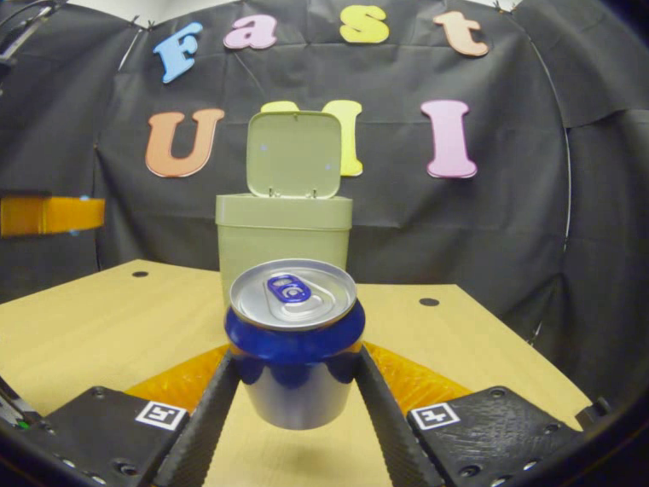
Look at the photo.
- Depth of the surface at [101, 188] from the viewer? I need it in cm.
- About 82.8 centimetres.
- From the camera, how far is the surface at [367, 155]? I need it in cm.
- About 82.6 centimetres.
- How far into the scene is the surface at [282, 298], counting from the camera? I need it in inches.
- About 4.2 inches.
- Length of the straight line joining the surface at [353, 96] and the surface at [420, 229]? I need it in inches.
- About 21.8 inches.
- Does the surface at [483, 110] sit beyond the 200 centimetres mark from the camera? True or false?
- False.
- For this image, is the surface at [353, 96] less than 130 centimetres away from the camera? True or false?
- True.
